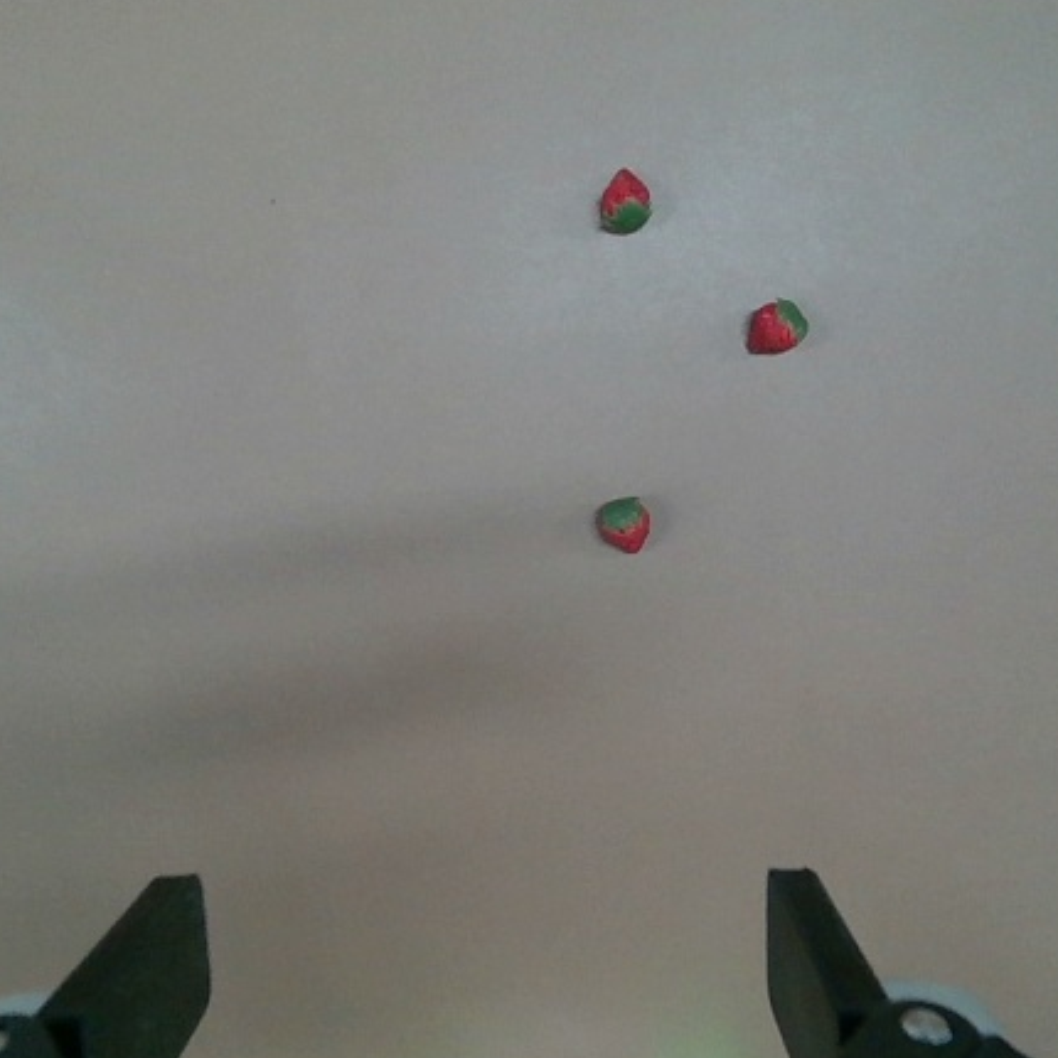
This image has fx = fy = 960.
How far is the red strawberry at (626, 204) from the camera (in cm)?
56.7
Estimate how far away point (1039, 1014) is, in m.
0.698
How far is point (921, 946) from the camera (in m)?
0.687
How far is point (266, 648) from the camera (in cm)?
65.0
